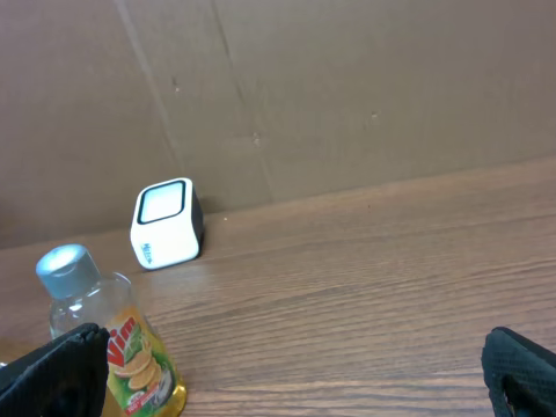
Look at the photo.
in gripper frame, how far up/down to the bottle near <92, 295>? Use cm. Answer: down: 9.1 centimetres
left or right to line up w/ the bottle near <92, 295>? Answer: left
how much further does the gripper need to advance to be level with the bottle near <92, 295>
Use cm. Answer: 13.5 centimetres
